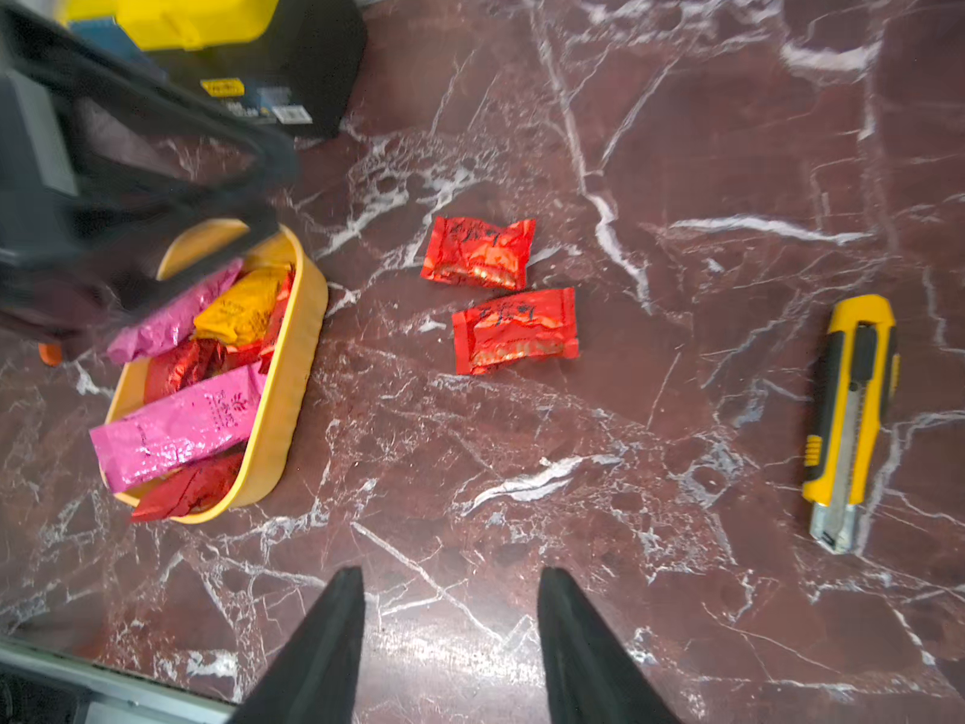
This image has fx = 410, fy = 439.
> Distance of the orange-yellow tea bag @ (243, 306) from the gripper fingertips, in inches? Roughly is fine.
The orange-yellow tea bag @ (243, 306) is 13 inches away.
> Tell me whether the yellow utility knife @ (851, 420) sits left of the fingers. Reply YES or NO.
NO
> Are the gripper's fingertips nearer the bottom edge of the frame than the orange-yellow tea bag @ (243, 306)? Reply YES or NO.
YES.
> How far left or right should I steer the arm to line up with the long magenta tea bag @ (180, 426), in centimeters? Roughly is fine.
Roughly 22 centimeters to the left.
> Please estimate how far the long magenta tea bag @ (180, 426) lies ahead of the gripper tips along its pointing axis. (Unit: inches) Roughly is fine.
That'd be 8 inches.
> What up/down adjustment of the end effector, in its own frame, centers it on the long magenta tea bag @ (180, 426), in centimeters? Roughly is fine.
The gripper's vertical error to the long magenta tea bag @ (180, 426), expressed in its own frame, is 11 centimeters down.
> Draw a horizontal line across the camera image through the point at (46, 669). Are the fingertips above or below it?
The fingertips appear above the point at (46, 669) in the camera image.
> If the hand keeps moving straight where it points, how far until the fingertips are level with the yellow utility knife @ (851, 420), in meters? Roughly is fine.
0.15 meters or so.
